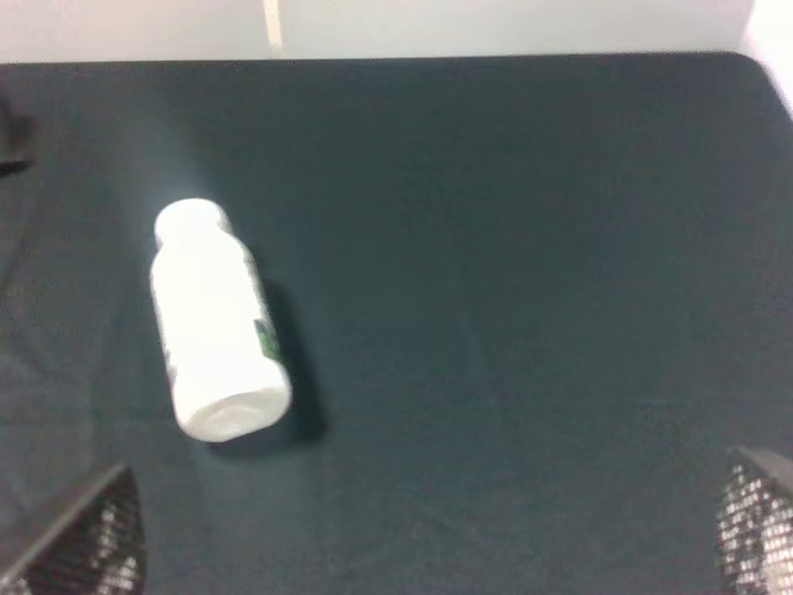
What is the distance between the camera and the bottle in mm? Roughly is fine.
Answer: 395mm
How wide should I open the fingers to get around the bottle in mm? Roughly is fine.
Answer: 59mm
